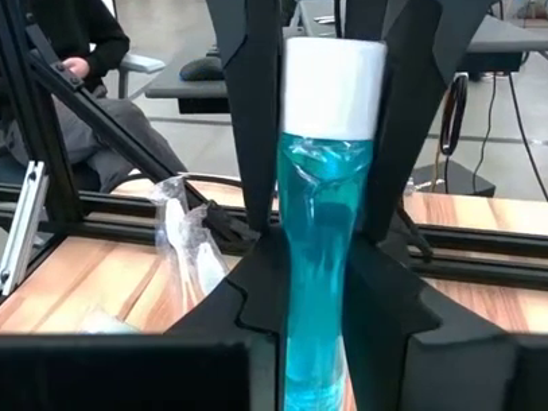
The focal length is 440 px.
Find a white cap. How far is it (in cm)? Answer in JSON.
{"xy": [334, 66], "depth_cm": 8.2}
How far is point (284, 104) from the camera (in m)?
0.089
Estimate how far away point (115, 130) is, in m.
0.475
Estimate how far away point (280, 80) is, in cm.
9.1
